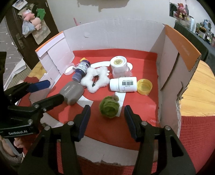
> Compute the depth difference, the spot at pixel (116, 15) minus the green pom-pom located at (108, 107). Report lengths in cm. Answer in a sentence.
Behind the green pom-pom located at (108, 107), at a greater camera distance, sits the spot at pixel (116, 15), by 64.0 cm.
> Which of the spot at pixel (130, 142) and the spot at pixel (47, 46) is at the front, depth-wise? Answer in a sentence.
Comparing the spot at pixel (130, 142) with the spot at pixel (47, 46), the nearer to the camera is the spot at pixel (130, 142).
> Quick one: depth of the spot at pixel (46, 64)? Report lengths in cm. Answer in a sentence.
The camera is separated from the spot at pixel (46, 64) by 17.1 cm.
